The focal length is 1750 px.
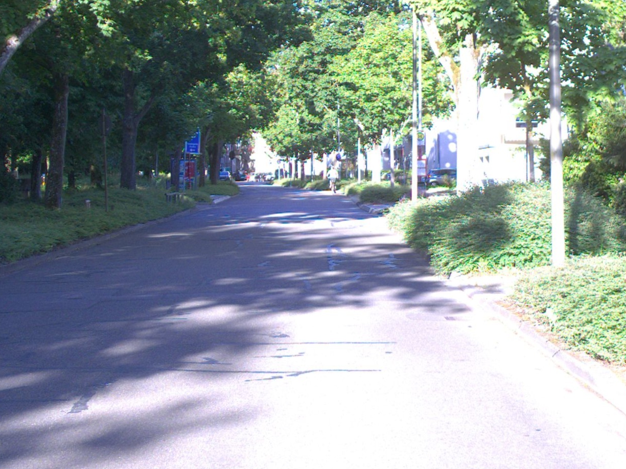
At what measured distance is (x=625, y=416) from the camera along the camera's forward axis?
11.3 metres

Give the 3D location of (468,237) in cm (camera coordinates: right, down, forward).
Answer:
(230, 4, 2596)

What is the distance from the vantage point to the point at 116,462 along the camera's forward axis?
377 inches

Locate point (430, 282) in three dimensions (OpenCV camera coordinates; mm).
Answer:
(1622, 655, 24116)

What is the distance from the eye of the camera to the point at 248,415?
11326mm

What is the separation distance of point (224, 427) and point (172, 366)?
3399 millimetres

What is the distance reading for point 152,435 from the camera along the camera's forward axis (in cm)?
1054

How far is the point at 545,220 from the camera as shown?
83.1 feet

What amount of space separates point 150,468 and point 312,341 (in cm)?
692

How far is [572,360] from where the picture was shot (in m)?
14.2

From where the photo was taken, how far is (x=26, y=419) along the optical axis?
1128 centimetres

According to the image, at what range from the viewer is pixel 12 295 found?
73.2ft

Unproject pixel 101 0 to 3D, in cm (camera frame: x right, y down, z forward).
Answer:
(-535, -591, 4438)

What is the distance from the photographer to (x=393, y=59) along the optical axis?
7955 centimetres

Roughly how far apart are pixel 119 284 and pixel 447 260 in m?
6.61

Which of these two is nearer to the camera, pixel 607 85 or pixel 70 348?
pixel 70 348

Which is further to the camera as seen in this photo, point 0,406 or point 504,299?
point 504,299

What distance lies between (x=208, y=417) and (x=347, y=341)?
16.2 feet

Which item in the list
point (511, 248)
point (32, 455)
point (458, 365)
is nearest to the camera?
point (32, 455)

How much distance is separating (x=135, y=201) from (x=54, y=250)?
572 inches

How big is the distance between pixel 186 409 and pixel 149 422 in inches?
23.4

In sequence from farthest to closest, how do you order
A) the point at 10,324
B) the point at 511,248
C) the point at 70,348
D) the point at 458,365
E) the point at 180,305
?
the point at 511,248 > the point at 180,305 > the point at 10,324 > the point at 70,348 > the point at 458,365

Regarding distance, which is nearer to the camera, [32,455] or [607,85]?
[32,455]
